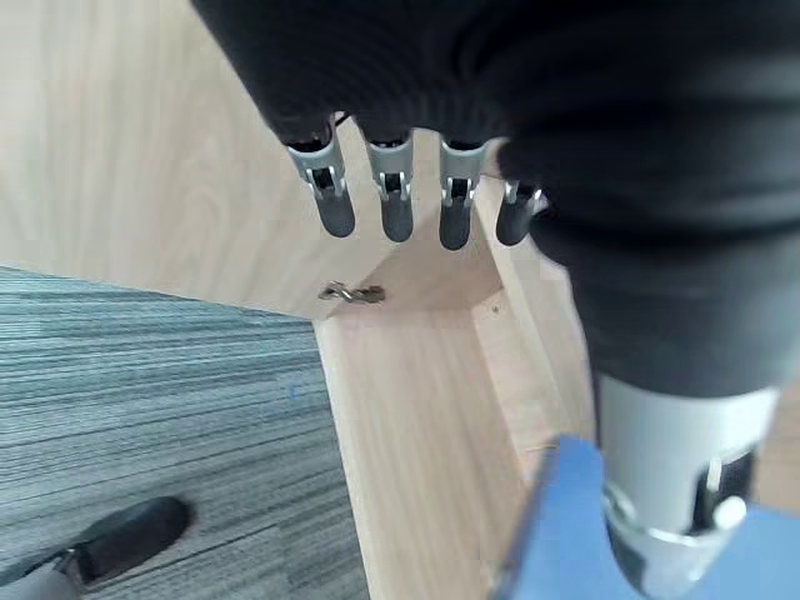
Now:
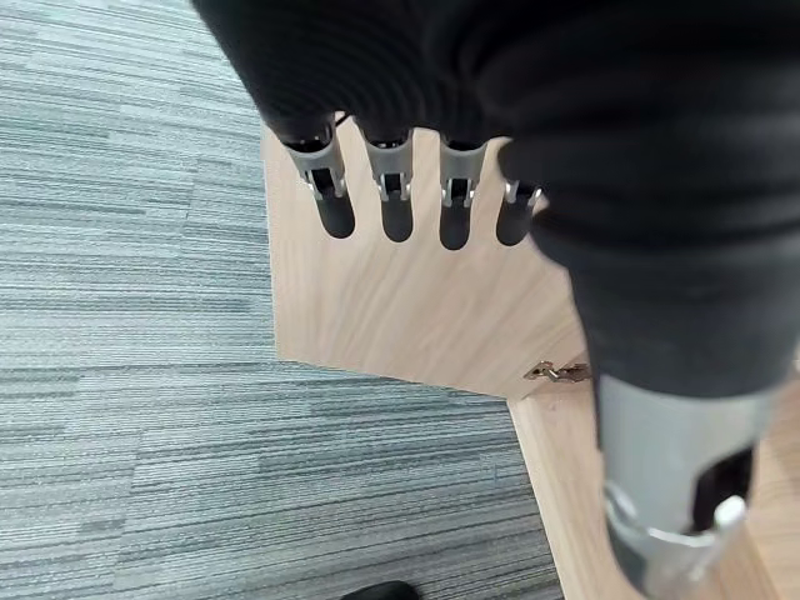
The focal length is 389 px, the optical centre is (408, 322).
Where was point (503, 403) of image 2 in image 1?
[308, 323]
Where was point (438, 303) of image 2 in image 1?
[182, 203]
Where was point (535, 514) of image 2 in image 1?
[331, 426]
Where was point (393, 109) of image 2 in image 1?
on the gripper
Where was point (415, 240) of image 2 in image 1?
[110, 110]
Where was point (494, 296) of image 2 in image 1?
[254, 203]
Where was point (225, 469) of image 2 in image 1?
out of view
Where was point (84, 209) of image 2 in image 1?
out of view
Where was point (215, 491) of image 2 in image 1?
out of view
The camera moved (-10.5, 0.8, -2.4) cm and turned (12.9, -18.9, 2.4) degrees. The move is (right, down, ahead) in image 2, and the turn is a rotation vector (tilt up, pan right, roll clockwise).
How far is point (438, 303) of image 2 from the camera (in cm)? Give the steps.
Match in image 1: (182, 203)
Lens distortion: small
Without the rotation = (182, 203) rotated by (-12.9, 18.9, -2.4) degrees = (334, 309)
Shift in x = 334 − 438 = -104 px
Pixels from centre = 334 − 408 = -74 px
Depth = (focal length × move right − pixels from centre × move ahead) / shift = (389 × (-10.5) − (-74) × (-2.4)) / (-104) = (-4084.5 − 177.6) / (-104) = -4262.1 / (-104) = 41.0 cm
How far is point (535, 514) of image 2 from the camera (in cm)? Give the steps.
Match in image 1: (331, 426)
Lens distortion: small
Without the rotation = (331, 426) rotated by (-12.9, 18.9, -2.4) degrees = (467, 528)
Shift in x = 467 − 535 = -68 px
Pixels from centre = 467 − 408 = 59 px
Depth = (focal length × move right − pixels from centre × move ahead) / shift = (389 × (-10.5) − 59 × (-2.4)) / (-68) = (-4084.5 − (-141.6)) / (-68) = -3942.9 / (-68) = 58.0 cm
